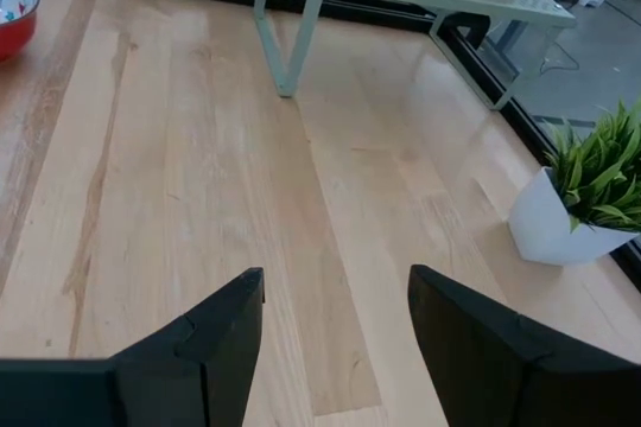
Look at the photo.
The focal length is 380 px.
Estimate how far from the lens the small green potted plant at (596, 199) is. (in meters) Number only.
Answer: 0.286
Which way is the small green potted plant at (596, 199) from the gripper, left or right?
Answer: right
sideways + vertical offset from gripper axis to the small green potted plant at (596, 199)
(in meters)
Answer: 0.216 to the right / 0.033 down
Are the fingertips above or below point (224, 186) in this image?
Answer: below
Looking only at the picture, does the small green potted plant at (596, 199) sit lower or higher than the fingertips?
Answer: higher
